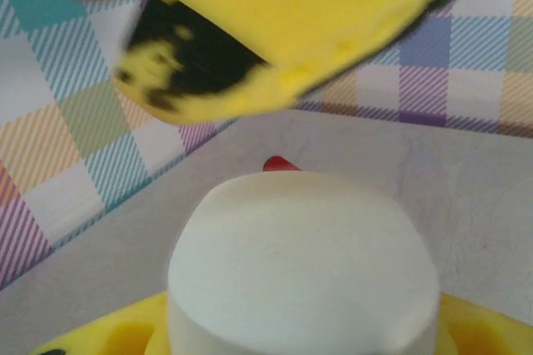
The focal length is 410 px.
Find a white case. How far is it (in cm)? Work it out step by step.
Pixel: (304, 275)
Opposite edges: (167, 284), (438, 284)
Size in pixels = 438 − 167 = 271 px
Real size ≈ 4.3 cm
Depth = focal length × real size ÷ size in pixels = 410 × 4.3 ÷ 271 = 6.5 cm
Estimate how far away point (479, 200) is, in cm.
50.5
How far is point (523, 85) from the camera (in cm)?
66.0
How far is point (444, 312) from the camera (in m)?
0.073
